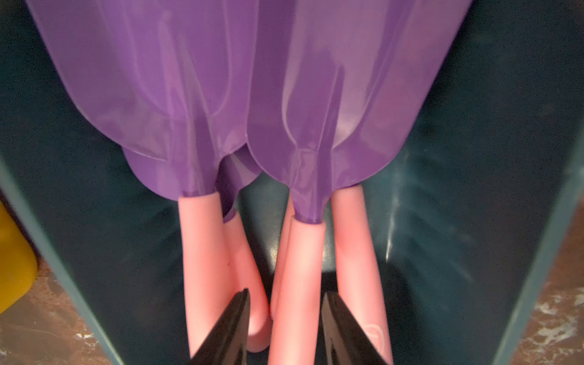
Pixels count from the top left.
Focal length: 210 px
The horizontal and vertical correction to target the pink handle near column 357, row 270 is 35 mm to the right and 8 mm up.
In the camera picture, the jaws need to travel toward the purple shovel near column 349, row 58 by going up.
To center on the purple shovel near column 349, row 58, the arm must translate right.
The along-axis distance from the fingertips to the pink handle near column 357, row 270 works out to 9 mm.
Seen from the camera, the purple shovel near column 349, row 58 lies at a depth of 74 mm.
